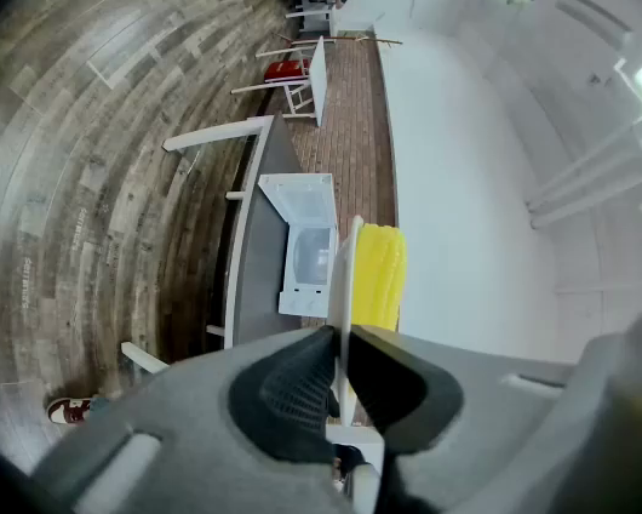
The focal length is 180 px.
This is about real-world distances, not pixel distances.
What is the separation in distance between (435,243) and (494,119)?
72.13 inches

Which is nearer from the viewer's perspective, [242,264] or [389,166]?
[242,264]

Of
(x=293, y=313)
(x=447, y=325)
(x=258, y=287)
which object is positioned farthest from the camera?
(x=447, y=325)

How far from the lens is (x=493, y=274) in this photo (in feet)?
3.378

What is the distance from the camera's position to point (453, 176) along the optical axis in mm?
1168

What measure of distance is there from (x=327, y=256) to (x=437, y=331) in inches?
36.31

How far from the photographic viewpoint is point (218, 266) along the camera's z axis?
1420 mm

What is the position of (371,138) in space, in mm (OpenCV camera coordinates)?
(451, -1100, 1451)

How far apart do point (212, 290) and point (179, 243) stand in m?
0.483

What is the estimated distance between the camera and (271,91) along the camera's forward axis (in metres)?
1.722

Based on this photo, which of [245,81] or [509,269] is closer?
[509,269]

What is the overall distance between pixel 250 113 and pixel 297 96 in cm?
52.4

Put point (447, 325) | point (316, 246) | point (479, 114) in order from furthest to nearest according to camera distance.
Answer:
1. point (479, 114)
2. point (447, 325)
3. point (316, 246)

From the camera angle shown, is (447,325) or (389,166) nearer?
(447,325)

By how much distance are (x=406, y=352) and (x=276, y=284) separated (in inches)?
30.83

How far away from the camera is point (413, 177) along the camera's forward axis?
3.984 ft

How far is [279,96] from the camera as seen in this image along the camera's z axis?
5.590 ft

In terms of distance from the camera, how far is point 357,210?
4.504ft

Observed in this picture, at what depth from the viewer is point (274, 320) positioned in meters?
0.786

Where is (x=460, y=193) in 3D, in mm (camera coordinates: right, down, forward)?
(1100, -492, 1143)

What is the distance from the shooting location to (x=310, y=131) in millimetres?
1532

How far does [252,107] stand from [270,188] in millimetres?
1750

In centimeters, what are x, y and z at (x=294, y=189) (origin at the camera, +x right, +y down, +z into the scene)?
(-8.8, -21.9, 57.3)
